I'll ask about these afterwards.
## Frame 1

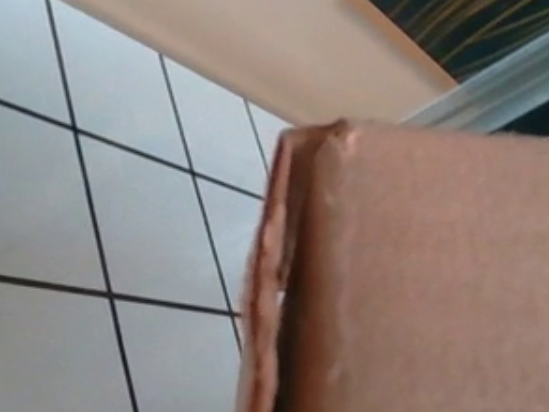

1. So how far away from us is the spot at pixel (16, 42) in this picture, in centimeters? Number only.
40.2
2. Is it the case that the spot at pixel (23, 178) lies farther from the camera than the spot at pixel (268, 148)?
No
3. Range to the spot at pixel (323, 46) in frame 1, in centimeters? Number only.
63.4
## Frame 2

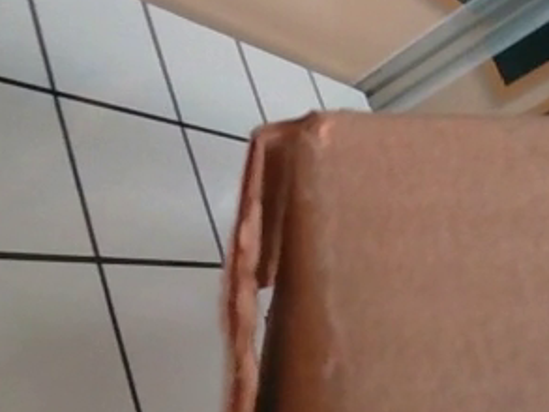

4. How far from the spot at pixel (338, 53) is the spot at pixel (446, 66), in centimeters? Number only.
11.9
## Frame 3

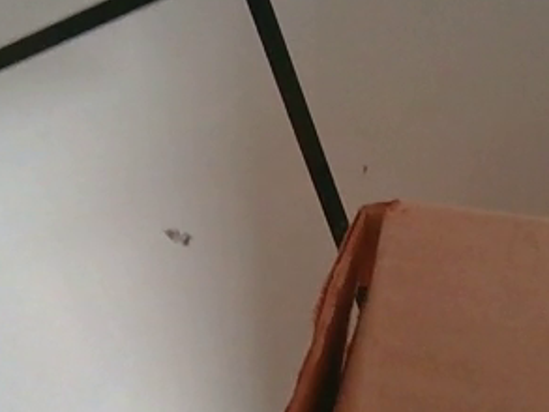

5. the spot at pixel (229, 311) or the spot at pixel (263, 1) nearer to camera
spot at pixel (263, 1)
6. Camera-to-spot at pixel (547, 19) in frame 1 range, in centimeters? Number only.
70.2
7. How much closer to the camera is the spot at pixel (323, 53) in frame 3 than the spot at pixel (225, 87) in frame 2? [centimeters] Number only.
41.6
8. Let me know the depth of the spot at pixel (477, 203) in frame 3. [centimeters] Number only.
14.0
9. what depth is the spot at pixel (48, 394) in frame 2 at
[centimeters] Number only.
31.1
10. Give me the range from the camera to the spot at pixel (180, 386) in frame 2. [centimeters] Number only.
37.4
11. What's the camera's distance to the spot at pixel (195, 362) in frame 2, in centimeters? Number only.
39.2
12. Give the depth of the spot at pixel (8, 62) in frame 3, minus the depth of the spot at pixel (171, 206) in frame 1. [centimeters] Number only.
-30.5
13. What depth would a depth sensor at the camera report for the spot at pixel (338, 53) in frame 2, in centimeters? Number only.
71.7
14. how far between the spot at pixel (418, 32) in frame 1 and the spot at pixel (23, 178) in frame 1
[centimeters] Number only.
41.0
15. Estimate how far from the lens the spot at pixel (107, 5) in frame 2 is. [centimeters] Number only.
48.3
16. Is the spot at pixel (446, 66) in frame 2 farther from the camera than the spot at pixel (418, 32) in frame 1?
Yes
